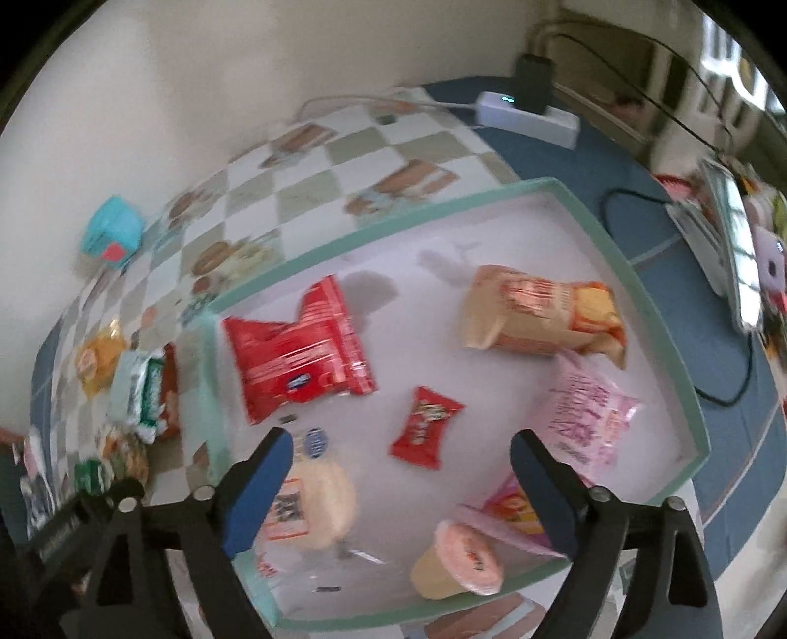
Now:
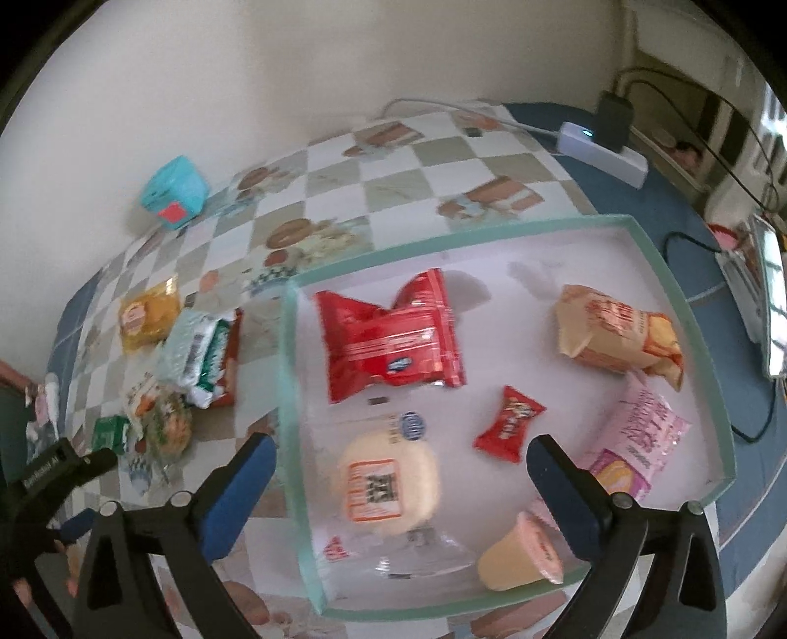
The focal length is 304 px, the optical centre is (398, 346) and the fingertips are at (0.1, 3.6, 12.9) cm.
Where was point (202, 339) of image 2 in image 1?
[138, 380]
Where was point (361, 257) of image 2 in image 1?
[263, 276]
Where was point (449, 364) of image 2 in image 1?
[351, 374]
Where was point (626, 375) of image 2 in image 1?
[556, 358]
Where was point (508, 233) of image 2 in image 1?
[413, 221]
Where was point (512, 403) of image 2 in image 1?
[422, 406]
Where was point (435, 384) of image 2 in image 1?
[341, 395]
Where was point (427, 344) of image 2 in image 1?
[324, 357]
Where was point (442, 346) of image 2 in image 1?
[343, 355]
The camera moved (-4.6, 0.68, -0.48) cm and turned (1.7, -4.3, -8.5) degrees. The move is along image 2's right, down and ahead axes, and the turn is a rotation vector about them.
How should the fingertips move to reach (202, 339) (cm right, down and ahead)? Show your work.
Same point in image 1: (138, 380)
Lens distortion: too large to triangulate
Depth by eye ≈ 18.2 cm
Right of the camera ≈ -13.8 cm
Down from the camera ≈ -0.5 cm
Offset = (right, down, depth) − fingertips = (-13.8, -0.5, 18.2) − (0.1, 3.6, 12.9) = (-13.9, -4.1, 5.3) cm
Would closing now pinch that exact spot? no
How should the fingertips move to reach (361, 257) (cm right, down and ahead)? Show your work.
Same point in image 1: (263, 276)
Lens distortion: too large to triangulate
Depth by eye ≈ 21.0 cm
Right of the camera ≈ -2.7 cm
Down from the camera ≈ -6.4 cm
Offset = (right, down, depth) − fingertips = (-2.7, -6.4, 21.0) − (0.1, 3.6, 12.9) = (-2.8, -10.0, 8.1) cm
Would closing now pinch that exact spot? no
